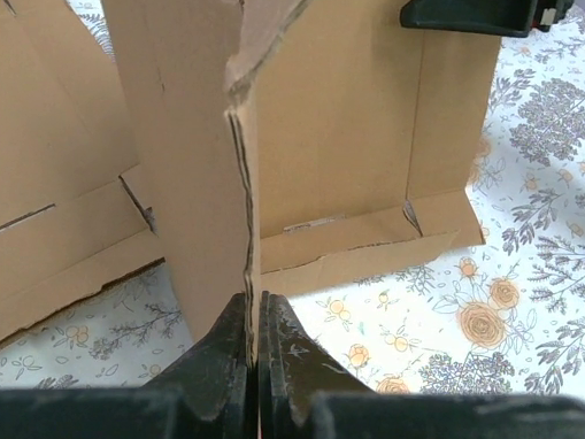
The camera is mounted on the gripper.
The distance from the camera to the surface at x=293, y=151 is 375 millimeters.
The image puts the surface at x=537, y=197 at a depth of 517 millimeters.
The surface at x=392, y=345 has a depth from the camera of 408 millimeters.
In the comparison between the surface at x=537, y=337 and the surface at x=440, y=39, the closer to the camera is the surface at x=440, y=39.
